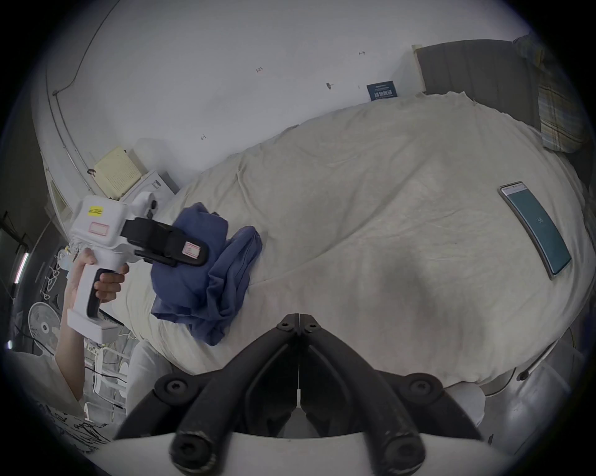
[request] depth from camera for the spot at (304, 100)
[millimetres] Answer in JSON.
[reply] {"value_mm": 876}
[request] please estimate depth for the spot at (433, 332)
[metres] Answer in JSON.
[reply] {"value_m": 0.114}
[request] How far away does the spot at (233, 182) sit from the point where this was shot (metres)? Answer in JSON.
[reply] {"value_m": 0.577}
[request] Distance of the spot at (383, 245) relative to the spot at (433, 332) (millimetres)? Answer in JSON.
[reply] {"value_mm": 111}
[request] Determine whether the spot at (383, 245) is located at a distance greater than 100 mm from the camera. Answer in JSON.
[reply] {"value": true}
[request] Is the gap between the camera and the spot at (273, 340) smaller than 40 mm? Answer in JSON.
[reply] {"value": false}
